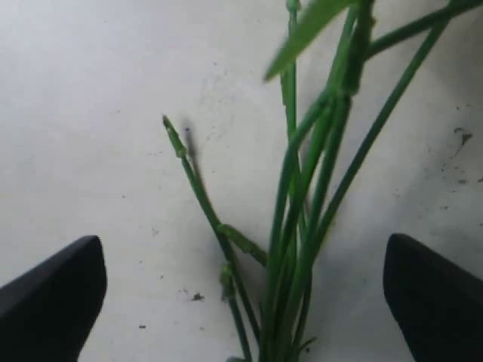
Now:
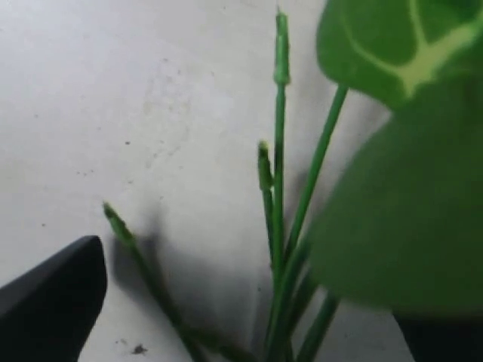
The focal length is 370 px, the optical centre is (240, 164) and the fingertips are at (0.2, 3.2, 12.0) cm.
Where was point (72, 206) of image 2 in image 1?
[145, 180]
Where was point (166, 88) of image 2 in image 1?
[216, 85]
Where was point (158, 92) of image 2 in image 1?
[210, 89]
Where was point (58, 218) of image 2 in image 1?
[135, 190]
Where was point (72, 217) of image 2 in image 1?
[146, 189]
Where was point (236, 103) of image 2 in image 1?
[269, 93]
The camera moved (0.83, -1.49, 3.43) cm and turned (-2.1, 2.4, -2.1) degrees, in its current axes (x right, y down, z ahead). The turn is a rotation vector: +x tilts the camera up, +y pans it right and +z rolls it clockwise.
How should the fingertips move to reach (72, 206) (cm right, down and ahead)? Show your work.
In image 1: (145, 180)
Lens distortion: small
Corrected for the turn = (145, 180) rotated by (2.1, -2.4, 2.1) degrees = (128, 163)
Shift in x = 128 - 72 = 56 px
Pixels from centre = 128 - 240 = -112 px
Depth = (focal length · move right - pixels from centre · move ahead) / shift = (370 · 0.83 - (-112) · 3.43) / 56 = (307.1 - (-384.16)) / 56 = 691.26 / 56 = 12.3 cm
Right of the camera = (x - centre x) · depth / focal length = (72 - 240) · 12.3 / 370 = -5.6 cm
Down from the camera = (y - centre y) · depth / focal length = (206 - 164) · 12.3 / 370 = 1.4 cm
Offset = (right, down, depth) - fingertips = (-5.6, 1.4, 12.3) - (0.2, 3.2, 12.0) = (-5.8, -1.8, 0.3) cm
Would closing now pinch that exact spot? no
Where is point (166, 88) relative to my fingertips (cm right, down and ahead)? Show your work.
In image 1: (216, 85)
Lens distortion: small
Corrected for the turn = (216, 85) rotated by (2.1, -2.4, 2.1) degrees = (203, 69)
Shift in x = 203 - 166 = 37 px
Pixels from centre = 203 - 240 = -37 px
Depth = (focal length · move right - pixels from centre · move ahead) / shift = (370 · 0.83 - (-37) · 3.43) / 37 = (307.1 - (-126.91)) / 37 = 434.01 / 37 = 11.7 cm
Right of the camera = (x - centre x) · depth / focal length = (166 - 240) · 11.7 / 370 = -2.3 cm
Down from the camera = (y - centre y) · depth / focal length = (88 - 164) · 11.7 / 370 = -2.4 cm
Offset = (right, down, depth) - fingertips = (-2.3, -2.4, 11.7) - (0.2, 3.2, 12.0) = (-2.5, -5.6, -0.3) cm
Would closing now pinch that exact spot? no
